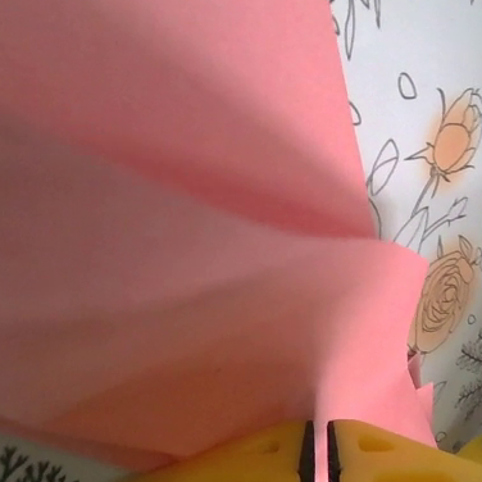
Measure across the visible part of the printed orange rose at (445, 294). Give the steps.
Physical size ≈ 3.0 cm
Edge pixels: (429, 352), (462, 236)
Size in pixels = √((462 - 429)² + (352 - 236)²) = 121 px
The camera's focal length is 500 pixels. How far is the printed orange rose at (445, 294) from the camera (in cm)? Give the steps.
Distance from the camera = focal length × physical size / size in pixels = 500 × 3.0 / 121 = 12.4 cm
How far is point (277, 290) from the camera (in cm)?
7.9
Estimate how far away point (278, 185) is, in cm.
7.4
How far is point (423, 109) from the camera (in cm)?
9.3
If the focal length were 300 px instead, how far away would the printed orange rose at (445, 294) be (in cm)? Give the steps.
Distance from the camera = focal length × physical size / size in pixels = 300 × 3.0 / 121 = 7.4 cm
